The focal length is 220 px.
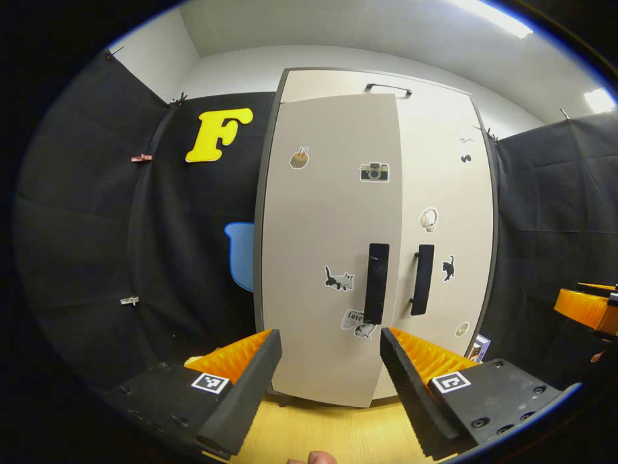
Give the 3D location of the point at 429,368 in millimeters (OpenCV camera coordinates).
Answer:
(57, 78, 73)

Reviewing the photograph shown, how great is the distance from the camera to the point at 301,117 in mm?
365

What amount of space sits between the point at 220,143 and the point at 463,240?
3.268 ft

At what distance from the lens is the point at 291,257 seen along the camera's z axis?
36.4 centimetres

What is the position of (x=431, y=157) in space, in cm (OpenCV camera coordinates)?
(25.3, -18.1, 37.2)

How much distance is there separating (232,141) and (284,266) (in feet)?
2.548

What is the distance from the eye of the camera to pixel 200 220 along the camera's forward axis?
0.833 meters

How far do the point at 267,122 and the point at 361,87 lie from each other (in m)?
0.595

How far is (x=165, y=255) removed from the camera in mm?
790

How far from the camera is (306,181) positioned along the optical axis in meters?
0.353

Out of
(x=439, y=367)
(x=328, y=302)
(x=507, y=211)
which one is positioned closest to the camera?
(x=439, y=367)

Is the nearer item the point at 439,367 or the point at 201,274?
the point at 439,367

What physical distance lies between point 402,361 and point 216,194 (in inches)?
35.94

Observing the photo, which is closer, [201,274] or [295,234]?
[295,234]

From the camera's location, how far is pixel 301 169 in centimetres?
35.8

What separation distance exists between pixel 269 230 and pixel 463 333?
0.505 meters

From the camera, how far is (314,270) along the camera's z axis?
34.5 centimetres

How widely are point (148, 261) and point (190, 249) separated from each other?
229 millimetres

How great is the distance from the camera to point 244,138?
2.801 feet

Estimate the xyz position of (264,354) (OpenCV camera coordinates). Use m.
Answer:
(-0.029, 0.083, 0.109)

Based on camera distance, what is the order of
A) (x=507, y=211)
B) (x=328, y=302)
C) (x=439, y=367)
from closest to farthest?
(x=439, y=367)
(x=328, y=302)
(x=507, y=211)

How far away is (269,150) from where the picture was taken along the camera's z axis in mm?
396

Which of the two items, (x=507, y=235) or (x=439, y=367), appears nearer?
(x=439, y=367)
